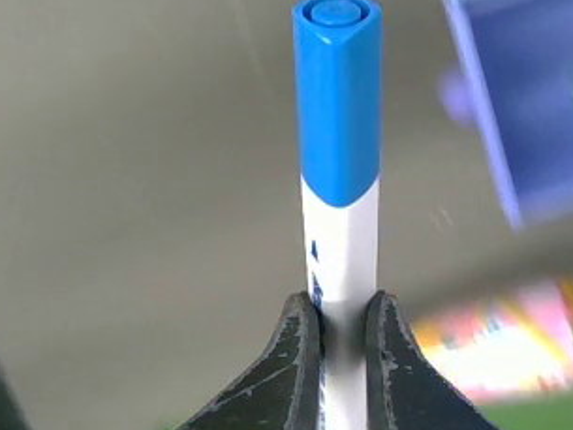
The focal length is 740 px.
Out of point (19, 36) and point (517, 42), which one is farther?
point (19, 36)

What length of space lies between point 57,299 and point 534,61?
251 millimetres

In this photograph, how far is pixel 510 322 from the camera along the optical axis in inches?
11.35

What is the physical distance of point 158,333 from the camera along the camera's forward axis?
0.368 metres

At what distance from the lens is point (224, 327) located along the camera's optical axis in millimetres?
360

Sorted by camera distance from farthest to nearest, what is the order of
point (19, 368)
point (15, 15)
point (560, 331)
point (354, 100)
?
point (19, 368) → point (15, 15) → point (560, 331) → point (354, 100)

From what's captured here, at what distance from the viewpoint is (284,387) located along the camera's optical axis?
3.86 inches

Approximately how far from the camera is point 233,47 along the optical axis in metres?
0.319

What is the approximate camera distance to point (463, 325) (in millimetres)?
299

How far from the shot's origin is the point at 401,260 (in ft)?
1.085

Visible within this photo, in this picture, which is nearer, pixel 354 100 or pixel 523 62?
pixel 354 100

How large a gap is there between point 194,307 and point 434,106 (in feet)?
0.489

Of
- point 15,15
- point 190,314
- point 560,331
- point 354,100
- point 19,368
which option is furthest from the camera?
point 19,368

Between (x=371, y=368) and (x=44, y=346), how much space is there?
0.313 meters

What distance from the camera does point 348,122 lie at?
10.6 cm

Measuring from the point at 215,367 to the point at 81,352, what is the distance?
69mm

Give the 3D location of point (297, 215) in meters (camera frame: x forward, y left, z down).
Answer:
(0.335, -0.006, 0.000)

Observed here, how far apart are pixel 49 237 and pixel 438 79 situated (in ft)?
0.650

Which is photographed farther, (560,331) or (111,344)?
(111,344)

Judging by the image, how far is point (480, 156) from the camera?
310mm

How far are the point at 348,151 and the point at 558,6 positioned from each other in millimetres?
212

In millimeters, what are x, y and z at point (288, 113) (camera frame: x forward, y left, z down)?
(322, -2, -44)

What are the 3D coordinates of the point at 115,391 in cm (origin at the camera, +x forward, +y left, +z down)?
(38.4, 8.6, 9.0)
